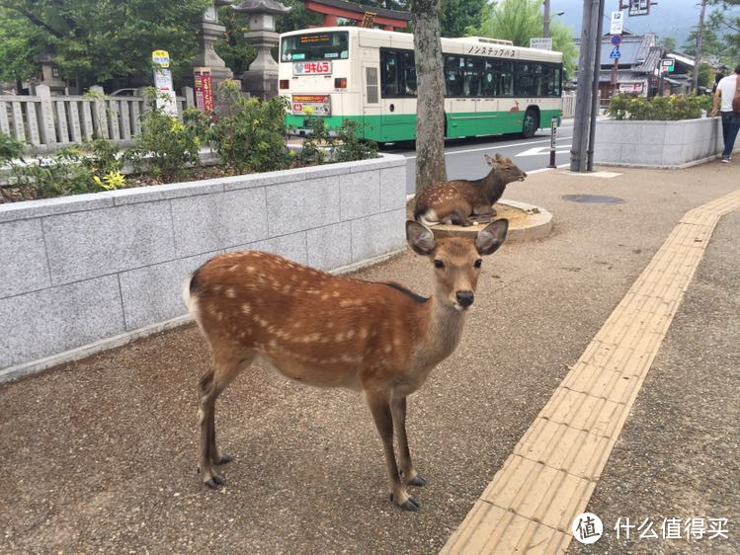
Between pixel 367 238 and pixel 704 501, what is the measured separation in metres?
4.72

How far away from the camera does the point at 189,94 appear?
47.8 feet

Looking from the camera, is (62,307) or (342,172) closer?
(62,307)

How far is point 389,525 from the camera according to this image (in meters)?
2.99

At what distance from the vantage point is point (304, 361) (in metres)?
3.19

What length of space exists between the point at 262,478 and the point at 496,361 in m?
2.22

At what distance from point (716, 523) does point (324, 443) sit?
212cm

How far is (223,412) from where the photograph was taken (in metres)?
4.04

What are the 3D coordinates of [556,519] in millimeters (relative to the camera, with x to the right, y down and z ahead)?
(933, 1212, 3020)

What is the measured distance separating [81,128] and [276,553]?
1124 centimetres

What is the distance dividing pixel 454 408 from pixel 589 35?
1171 centimetres

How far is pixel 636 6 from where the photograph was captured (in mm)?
34043

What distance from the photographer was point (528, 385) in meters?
4.44

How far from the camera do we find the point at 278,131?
6956 mm

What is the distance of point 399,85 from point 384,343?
16273mm

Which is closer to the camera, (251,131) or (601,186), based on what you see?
(251,131)

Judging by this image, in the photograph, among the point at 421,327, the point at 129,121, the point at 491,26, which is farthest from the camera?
the point at 491,26

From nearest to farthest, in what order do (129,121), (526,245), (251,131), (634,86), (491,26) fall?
(251,131) → (526,245) → (129,121) → (634,86) → (491,26)

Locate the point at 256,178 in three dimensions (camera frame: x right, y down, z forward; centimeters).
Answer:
(-109, -95, 577)

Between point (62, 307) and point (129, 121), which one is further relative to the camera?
point (129, 121)

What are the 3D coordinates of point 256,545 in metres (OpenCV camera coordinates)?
(-0.53, 1.26, 2.83)

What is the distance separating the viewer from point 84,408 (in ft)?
13.2

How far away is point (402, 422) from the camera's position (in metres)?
3.25
